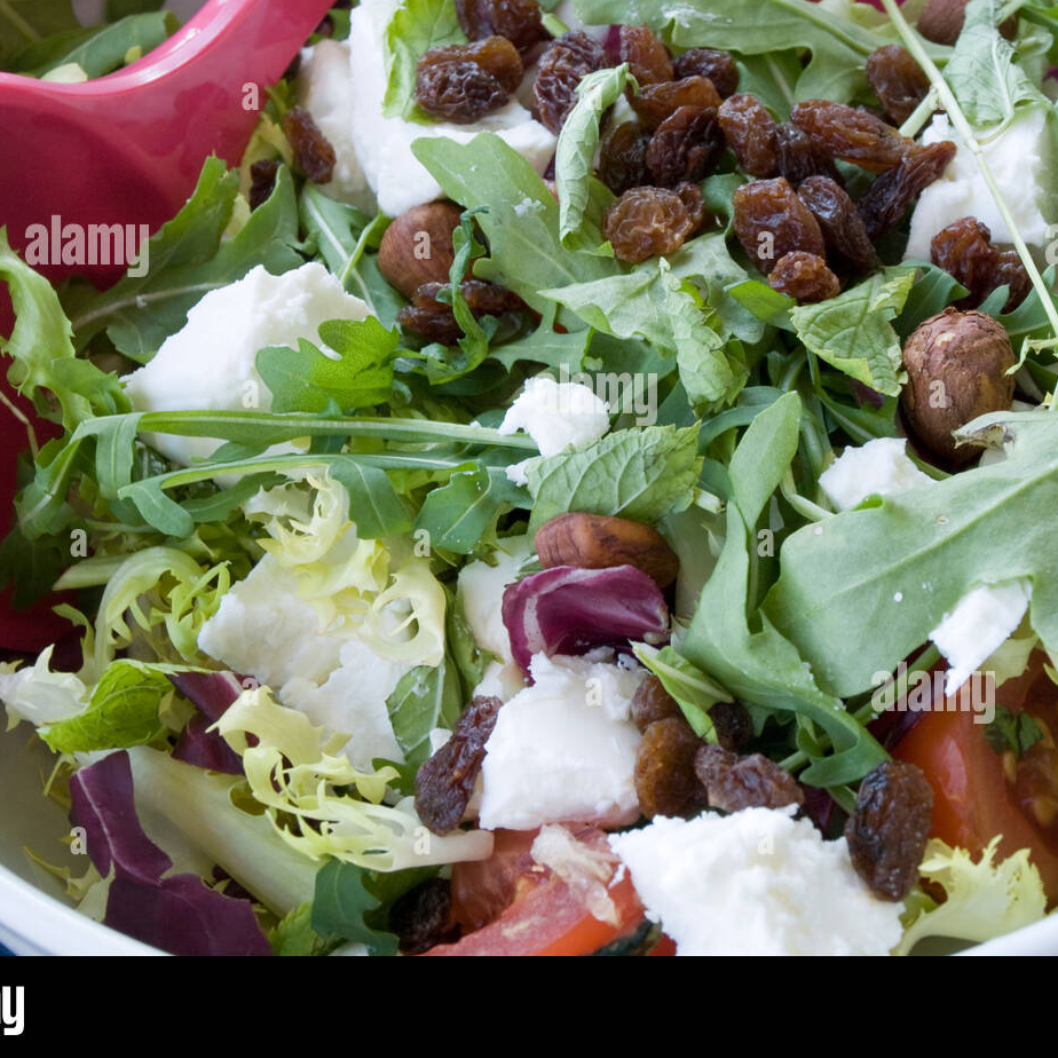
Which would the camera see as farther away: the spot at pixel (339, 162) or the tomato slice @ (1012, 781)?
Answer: the spot at pixel (339, 162)
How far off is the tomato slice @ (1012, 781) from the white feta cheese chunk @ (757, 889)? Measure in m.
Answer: approximately 0.037 metres
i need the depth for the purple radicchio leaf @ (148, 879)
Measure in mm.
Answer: approximately 240 millimetres
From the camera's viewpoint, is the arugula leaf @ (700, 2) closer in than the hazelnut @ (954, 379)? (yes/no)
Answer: no
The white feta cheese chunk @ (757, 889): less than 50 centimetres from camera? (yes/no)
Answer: yes
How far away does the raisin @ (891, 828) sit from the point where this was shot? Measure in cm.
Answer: approximately 22.1 centimetres
